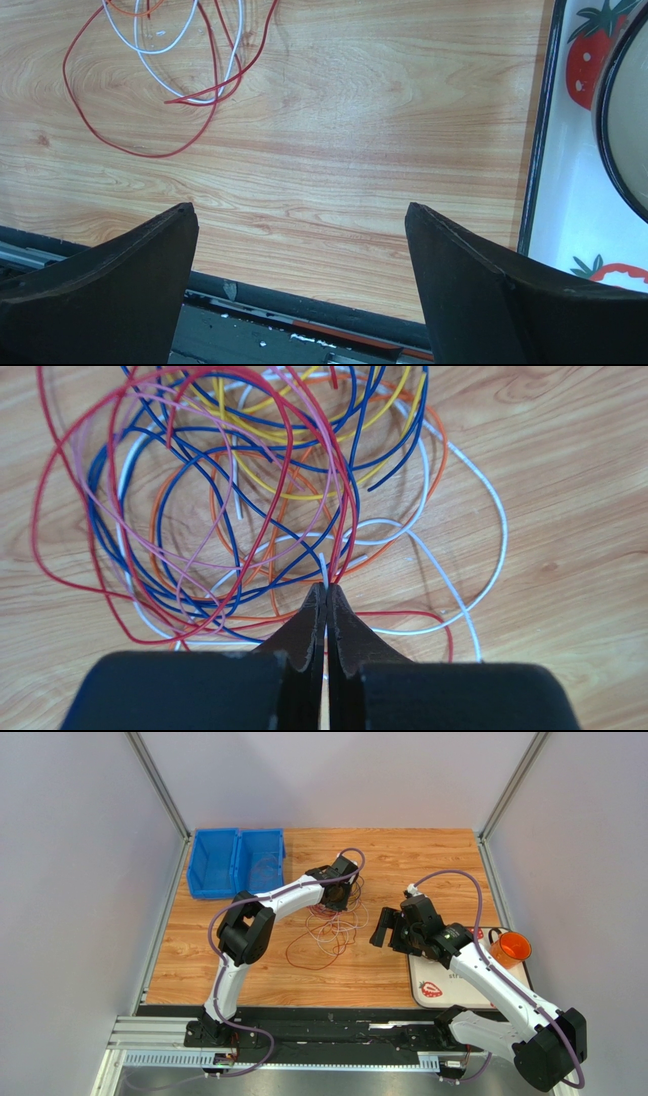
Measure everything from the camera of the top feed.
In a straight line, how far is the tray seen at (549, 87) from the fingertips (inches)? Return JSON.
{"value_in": 5.8}
